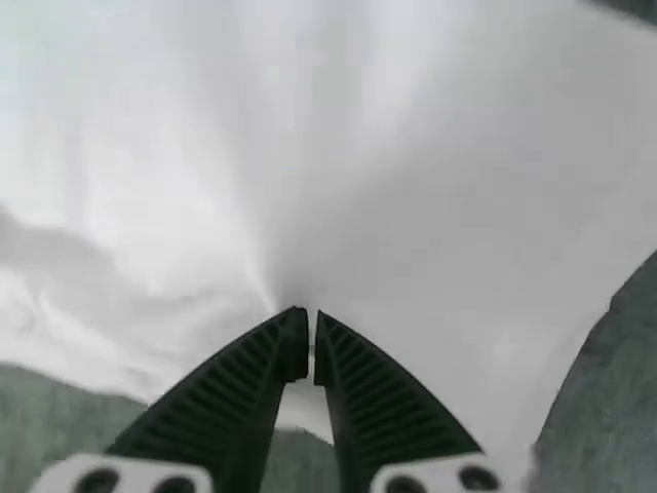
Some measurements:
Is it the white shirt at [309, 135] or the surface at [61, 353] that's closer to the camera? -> the white shirt at [309, 135]
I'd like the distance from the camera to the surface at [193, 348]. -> 14.3 centimeters
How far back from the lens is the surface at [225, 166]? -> 13.4 centimeters
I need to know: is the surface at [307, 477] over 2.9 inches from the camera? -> yep
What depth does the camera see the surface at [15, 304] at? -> 14.4 centimeters
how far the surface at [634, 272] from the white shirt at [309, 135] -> 10.7 centimeters
